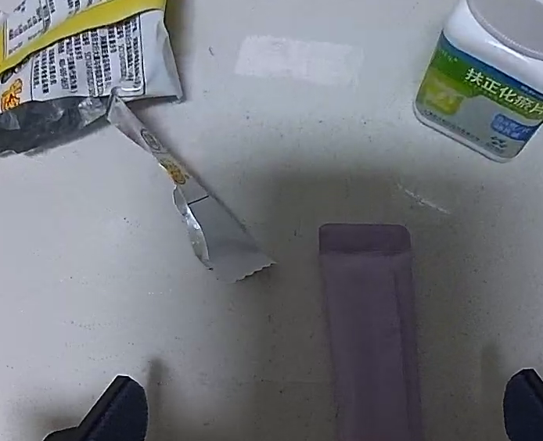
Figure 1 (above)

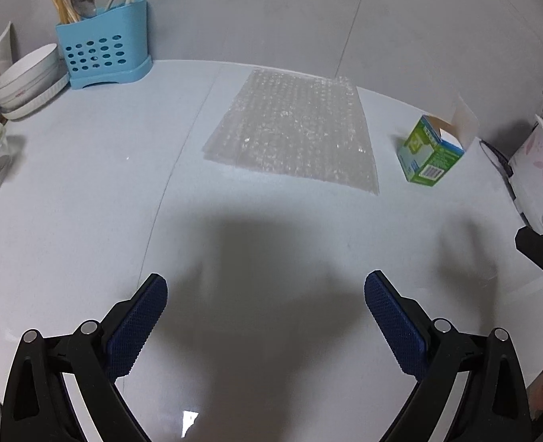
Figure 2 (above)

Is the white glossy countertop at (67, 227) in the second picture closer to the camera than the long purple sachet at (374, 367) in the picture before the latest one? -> nope
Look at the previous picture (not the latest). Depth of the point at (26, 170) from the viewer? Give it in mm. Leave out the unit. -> 155
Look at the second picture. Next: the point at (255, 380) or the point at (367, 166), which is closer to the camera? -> point at (255, 380)
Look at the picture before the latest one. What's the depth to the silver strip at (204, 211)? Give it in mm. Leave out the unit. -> 144
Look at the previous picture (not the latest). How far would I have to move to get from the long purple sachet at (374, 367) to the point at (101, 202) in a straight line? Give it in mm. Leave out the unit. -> 97
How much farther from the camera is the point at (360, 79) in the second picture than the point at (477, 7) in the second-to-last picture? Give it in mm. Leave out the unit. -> 250
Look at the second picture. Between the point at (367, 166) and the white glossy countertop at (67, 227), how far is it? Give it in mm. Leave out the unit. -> 329
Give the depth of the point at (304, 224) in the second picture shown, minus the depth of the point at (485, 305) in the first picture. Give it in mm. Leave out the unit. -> 87
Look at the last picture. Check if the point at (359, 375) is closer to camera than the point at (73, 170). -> yep
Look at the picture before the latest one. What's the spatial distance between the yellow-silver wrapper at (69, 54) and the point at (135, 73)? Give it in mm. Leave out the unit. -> 25
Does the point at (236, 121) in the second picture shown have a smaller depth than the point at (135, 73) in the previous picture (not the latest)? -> nope
